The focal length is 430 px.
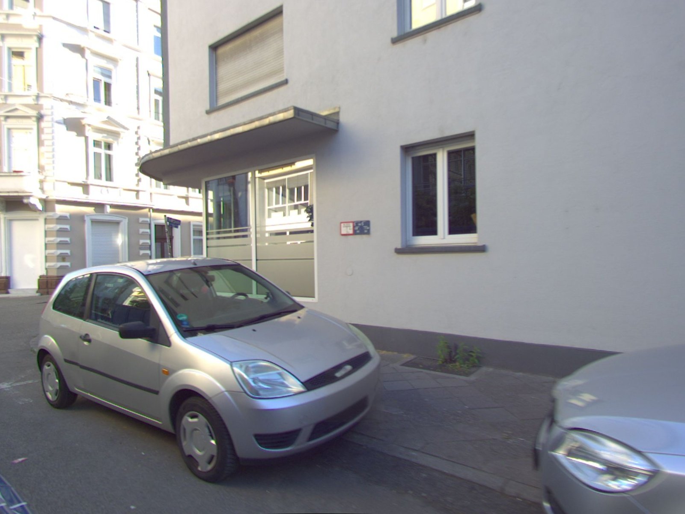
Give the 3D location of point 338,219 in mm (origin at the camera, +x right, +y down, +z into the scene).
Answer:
(-60, -561, 6647)

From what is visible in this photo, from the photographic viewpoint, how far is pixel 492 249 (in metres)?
5.28

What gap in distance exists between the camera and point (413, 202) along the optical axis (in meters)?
6.15

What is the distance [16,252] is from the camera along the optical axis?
18.2 metres

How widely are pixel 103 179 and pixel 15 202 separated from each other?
3718 millimetres

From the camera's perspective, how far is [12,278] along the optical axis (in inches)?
715

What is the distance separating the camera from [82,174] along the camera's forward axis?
1922 centimetres

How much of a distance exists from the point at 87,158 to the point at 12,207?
147 inches

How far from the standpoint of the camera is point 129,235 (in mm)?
21007

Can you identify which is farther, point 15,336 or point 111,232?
point 111,232

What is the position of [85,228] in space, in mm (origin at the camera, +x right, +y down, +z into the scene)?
(-11873, -1310, 19230)

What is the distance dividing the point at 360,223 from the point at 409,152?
122cm

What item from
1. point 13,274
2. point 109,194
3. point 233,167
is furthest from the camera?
point 109,194

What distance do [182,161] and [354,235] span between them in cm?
451

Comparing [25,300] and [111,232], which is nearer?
[25,300]

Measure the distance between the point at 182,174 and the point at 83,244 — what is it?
13.1 metres

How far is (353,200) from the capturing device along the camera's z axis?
255 inches

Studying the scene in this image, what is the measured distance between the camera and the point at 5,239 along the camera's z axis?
708 inches

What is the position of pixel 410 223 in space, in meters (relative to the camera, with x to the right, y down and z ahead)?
(0.98, -0.46, 6.14)

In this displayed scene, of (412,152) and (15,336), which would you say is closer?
(412,152)

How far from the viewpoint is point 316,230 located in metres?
6.91

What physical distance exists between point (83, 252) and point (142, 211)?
3.55 meters

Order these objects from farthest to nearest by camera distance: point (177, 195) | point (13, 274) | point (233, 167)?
point (177, 195) → point (13, 274) → point (233, 167)
